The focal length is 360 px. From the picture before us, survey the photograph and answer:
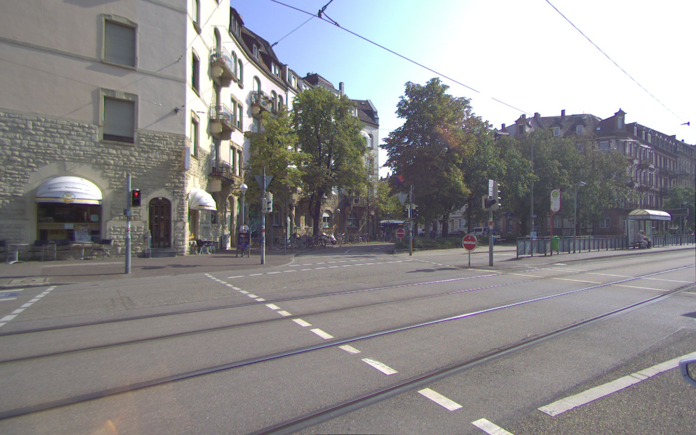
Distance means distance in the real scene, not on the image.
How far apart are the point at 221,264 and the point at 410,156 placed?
59.5 ft

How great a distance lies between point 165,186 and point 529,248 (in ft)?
61.5

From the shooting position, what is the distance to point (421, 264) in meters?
13.9

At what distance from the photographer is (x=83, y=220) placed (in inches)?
628

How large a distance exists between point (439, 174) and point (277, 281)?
20.3 meters

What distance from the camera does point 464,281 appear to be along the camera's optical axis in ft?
31.6

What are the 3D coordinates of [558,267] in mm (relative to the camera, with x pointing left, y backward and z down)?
(-7694, -13206, 1693)

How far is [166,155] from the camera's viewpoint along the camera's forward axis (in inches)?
694

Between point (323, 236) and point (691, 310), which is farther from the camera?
point (323, 236)

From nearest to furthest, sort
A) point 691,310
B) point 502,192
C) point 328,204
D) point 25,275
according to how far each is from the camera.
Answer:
1. point 691,310
2. point 25,275
3. point 502,192
4. point 328,204

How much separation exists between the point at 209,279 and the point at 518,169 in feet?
98.1

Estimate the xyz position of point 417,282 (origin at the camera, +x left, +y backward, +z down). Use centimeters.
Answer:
(-179, -950, 159)

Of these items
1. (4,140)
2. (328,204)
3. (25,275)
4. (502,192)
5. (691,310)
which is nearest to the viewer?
(691,310)

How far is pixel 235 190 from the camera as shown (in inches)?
903

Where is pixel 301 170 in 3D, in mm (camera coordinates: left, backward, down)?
(3573, -25858, -3451)

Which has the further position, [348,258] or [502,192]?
[502,192]

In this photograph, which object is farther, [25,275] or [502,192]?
[502,192]

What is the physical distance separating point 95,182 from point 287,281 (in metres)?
11.8

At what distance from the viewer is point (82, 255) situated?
606 inches

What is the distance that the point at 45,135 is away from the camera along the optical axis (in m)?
14.9

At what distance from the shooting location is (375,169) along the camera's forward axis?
50914 mm

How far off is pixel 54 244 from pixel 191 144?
26.2 feet

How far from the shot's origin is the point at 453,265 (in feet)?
46.3
